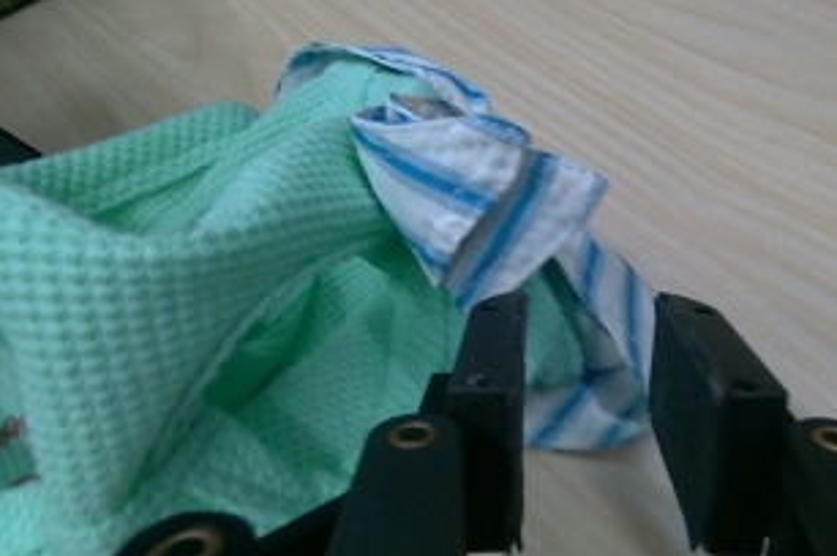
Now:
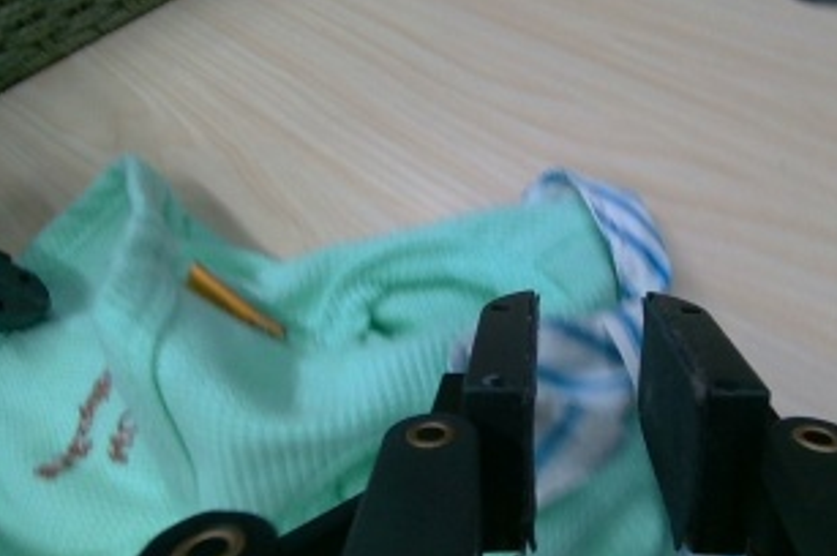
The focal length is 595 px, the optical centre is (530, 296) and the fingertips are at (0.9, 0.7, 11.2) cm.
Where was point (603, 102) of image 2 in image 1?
[802, 36]
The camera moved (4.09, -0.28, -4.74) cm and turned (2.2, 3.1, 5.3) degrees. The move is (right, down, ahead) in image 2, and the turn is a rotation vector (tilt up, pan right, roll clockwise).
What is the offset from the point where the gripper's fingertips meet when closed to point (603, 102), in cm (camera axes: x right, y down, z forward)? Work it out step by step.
In image 1: (802, 36)
Lens distortion: small
Corrected for the turn = (802, 36) rotated by (-2.2, -3.1, -5.3) degrees = (737, 46)
Disparity in x = 737 - 603 = 134 px
Pixels from centre = 737 - 530 = 207 px
Depth = (focal length * move right - pixels from centre * move ahead) / disparity = (595 * 4.09 - 207 * (-4.74)) / 134 = (2433.55 - (-981.18)) / 134 = 3414.73 / 134 = 25.5 cm
Right of the camera = (x - centre x) * depth / focal length = (603 - 530) * 25.5 / 595 = 3.1 cm
Down from the camera = (y - centre y) * depth / focal length = (102 - 296) * 25.5 / 595 = -8.3 cm
Offset = (right, down, depth) - fingertips = (3.1, -8.3, 25.5) - (0.9, 0.7, 11.2) = (2.2, -9.0, 14.3) cm
Between the fingers? no
